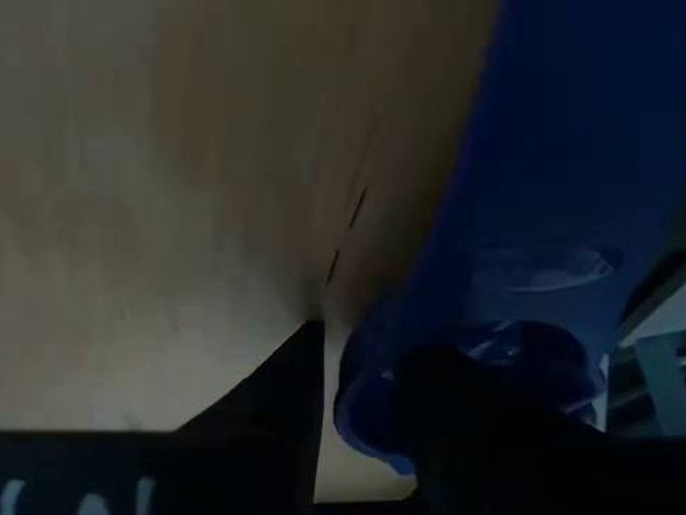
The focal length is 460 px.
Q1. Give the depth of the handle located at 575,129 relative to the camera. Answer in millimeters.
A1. Somewhere near 75 millimeters.

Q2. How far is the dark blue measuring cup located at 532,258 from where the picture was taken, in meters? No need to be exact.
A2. 0.09 meters.

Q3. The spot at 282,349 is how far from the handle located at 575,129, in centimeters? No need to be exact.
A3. The distance is about 6 centimeters.

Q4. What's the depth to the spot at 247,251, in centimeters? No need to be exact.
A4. 9 centimeters or so.

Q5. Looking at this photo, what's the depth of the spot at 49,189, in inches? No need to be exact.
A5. That's 3 inches.

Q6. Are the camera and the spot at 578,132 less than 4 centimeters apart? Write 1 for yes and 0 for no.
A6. 0

